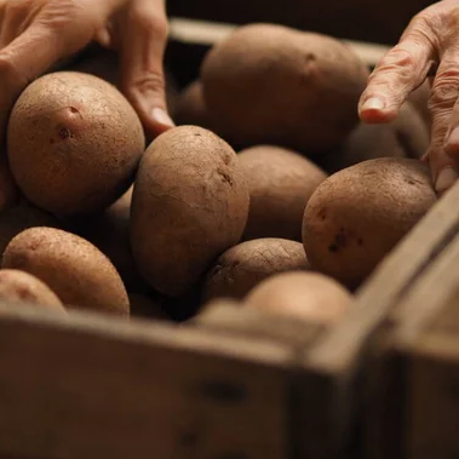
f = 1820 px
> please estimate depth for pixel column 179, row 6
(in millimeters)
Estimated at 1377mm.
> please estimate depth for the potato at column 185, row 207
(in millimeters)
Estimated at 952mm.
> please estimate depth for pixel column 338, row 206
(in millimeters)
Estimated at 906mm.
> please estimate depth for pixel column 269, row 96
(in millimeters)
Estimated at 1103mm.
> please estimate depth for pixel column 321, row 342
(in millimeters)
Estimated at 747mm.
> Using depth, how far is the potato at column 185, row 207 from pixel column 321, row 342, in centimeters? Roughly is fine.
The distance is about 22cm.
